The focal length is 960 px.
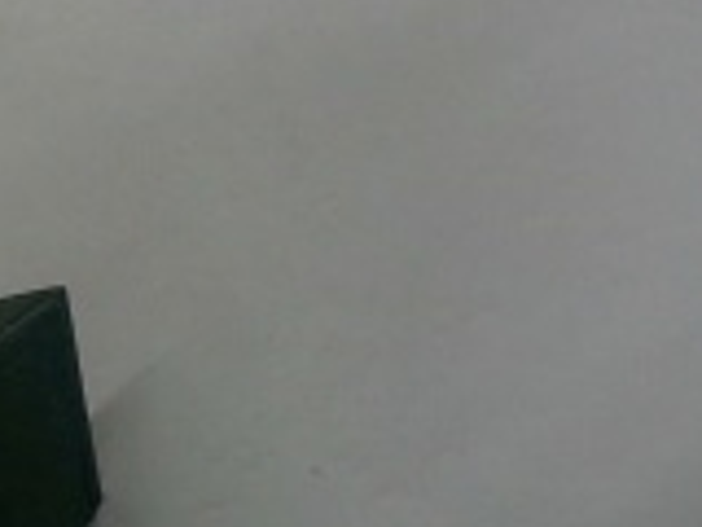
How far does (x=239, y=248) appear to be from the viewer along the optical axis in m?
0.113

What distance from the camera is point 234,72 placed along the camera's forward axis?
0.125 m

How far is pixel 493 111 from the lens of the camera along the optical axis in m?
0.118

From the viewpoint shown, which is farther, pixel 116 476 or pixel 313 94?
pixel 313 94

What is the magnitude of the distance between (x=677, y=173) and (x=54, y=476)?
0.076 m

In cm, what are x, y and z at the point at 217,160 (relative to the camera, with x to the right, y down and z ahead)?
(-1.5, -1.2, 11.9)

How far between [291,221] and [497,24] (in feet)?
0.126

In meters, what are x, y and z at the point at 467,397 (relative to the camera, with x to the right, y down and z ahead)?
(0.013, 0.014, 0.100)

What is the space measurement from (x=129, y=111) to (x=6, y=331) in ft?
0.164

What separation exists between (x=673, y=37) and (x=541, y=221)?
0.033 metres

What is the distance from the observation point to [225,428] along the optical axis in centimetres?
10.2

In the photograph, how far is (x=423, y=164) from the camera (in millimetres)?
116

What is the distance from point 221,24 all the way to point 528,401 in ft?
0.210

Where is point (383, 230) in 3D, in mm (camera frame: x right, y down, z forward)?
(4, -4, 112)

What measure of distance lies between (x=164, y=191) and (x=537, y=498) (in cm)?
5.6

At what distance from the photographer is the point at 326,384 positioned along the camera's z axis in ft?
0.338

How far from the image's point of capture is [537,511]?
9.4cm

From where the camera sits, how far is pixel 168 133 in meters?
0.121

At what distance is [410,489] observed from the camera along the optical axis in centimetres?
9.6
